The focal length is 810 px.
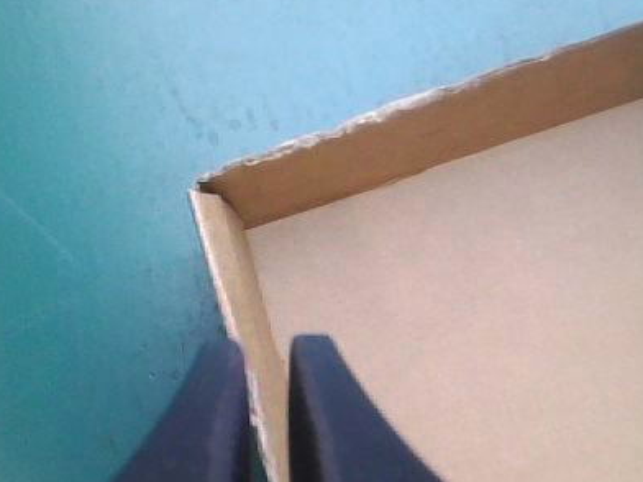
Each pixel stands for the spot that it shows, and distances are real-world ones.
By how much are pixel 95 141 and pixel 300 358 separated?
0.281 meters

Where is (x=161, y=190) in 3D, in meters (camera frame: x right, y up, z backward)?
(-0.072, 0.023, -0.362)

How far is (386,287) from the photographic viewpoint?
354mm

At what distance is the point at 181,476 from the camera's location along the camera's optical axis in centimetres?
8.1

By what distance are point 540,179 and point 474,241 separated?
4.1 cm

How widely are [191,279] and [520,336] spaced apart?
0.143m

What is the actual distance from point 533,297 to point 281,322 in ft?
0.354

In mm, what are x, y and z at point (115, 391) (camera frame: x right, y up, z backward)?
(-89, -65, -350)

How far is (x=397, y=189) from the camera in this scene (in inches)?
14.18

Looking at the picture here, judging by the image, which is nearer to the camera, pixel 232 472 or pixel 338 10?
pixel 232 472

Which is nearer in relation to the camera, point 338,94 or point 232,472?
point 232,472

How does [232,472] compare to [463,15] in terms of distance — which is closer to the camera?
[232,472]

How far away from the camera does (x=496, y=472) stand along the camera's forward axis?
1.135 feet

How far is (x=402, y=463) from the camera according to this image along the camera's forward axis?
8.5 cm

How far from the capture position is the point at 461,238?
0.359 m

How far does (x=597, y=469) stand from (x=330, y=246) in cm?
14.0

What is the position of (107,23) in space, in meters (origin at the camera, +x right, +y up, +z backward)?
(-0.101, 0.102, -0.370)

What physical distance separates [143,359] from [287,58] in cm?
15.1

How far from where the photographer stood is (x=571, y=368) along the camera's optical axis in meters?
0.354

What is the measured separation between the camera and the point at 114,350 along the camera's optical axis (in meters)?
0.352

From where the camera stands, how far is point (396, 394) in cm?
34.9
